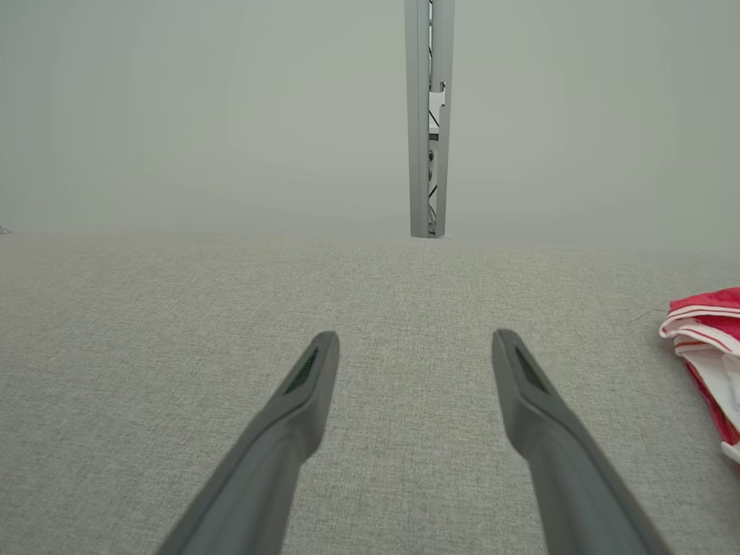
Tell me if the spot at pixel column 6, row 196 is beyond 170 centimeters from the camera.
No.
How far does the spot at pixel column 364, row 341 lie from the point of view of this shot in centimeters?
Roughly 26.7 centimeters.
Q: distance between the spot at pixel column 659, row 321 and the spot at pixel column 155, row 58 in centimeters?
Approximately 78.0 centimeters.
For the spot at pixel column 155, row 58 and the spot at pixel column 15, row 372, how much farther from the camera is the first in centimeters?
About 36.5 centimeters.
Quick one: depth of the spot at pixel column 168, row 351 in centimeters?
27.5 centimeters.
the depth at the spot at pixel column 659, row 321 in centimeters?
About 27.1 centimeters.
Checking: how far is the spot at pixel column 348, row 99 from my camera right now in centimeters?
Approximately 61.1 centimeters.
